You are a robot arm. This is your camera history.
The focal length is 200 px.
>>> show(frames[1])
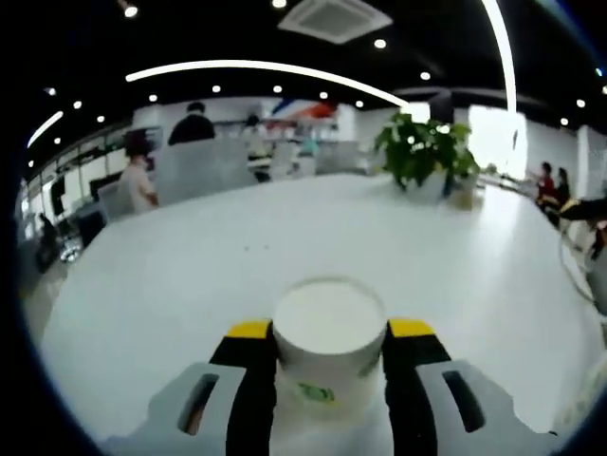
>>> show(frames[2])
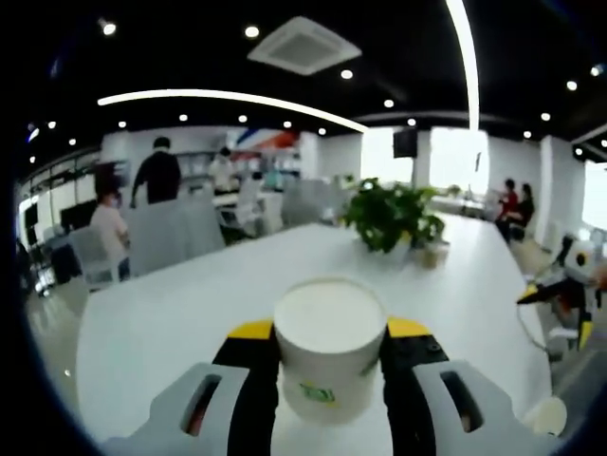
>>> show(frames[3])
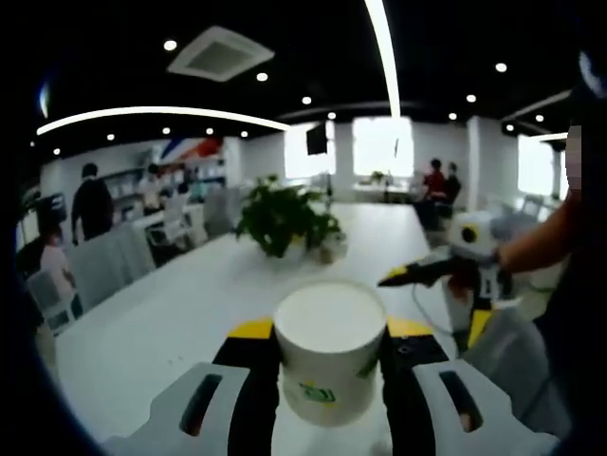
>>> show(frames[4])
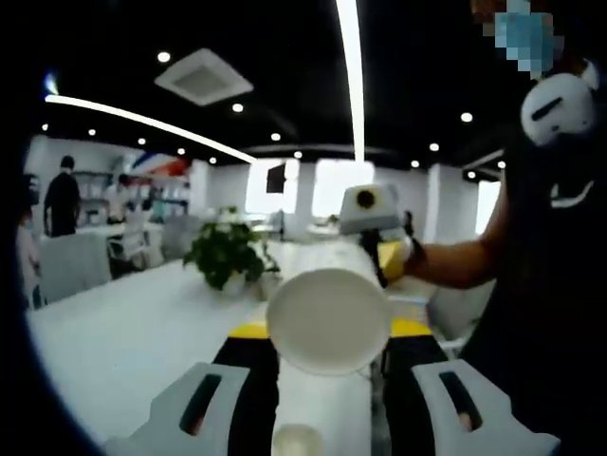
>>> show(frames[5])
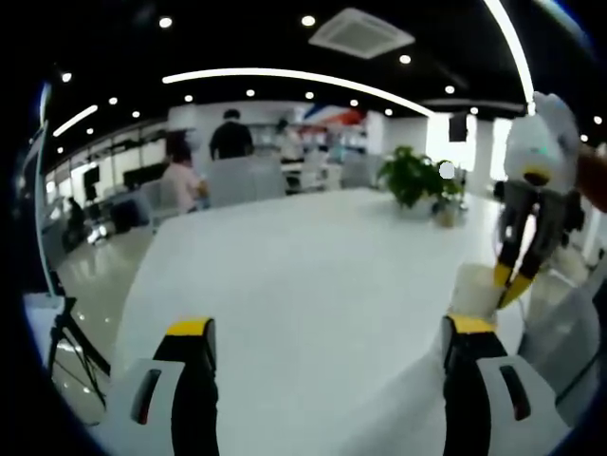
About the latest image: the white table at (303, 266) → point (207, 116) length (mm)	5115
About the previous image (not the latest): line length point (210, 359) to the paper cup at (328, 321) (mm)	515
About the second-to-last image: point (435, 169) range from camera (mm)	4496
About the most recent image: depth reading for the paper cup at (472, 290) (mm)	153
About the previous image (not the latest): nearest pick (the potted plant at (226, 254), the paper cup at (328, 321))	paper cup
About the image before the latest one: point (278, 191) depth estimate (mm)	2105
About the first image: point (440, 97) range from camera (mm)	1427
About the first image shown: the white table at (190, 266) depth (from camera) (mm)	260
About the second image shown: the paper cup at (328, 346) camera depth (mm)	70
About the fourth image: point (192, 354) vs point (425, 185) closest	point (192, 354)
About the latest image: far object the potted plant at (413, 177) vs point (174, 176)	point (174, 176)
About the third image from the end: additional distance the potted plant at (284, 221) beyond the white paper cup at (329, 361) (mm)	582
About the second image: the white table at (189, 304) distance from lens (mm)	444
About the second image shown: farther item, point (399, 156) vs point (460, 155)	point (460, 155)
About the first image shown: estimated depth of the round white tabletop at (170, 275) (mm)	233
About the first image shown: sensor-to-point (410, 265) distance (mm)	268
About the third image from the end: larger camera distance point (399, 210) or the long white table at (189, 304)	point (399, 210)
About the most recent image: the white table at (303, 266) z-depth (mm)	478
